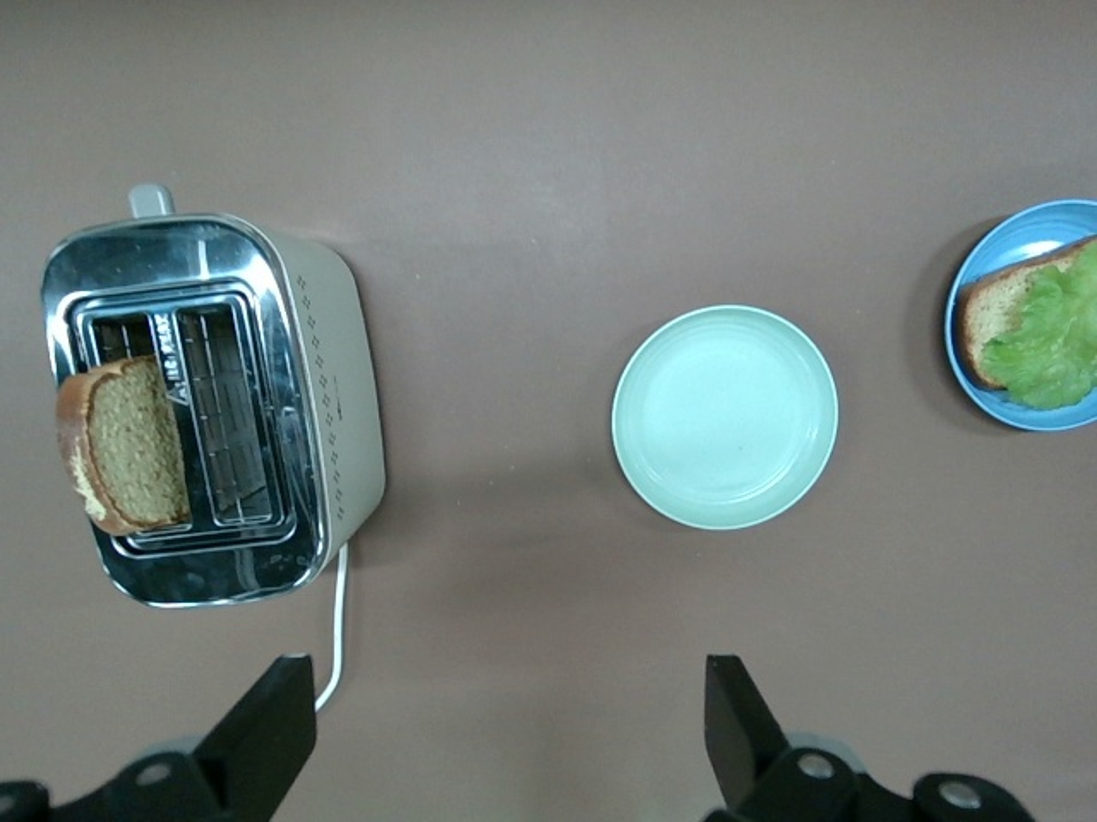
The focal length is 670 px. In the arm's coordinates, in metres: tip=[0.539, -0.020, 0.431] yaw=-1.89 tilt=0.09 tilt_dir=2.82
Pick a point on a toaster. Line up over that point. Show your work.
Toaster: pixel (245, 312)
Going straight down, the gripper lands at: (542, 400)
Gap right in the image ≈ -0.177 m
Gap up in the image ≈ 0.085 m
Image right, in the arm's axes = (cos(yaw), sin(yaw)) = (cos(-1.89), sin(-1.89)) = (-0.314, -0.949)
Image up, in the arm's axes = (-sin(yaw), cos(yaw)) = (0.949, -0.314)
Move = gap right × image right + gap up × image up = -0.177 × (-0.314, -0.949) + 0.085 × (0.949, -0.314) = (0.136, 0.141) m
New position = tip + move = (0.539, -0.020) + (0.136, 0.141) = (0.675, 0.121) m
Length of the move = √(0.136² + 0.141²) = 0.196 m
Already lined up (within 0.02 m)? 0.196 ≥ 0.02, so no
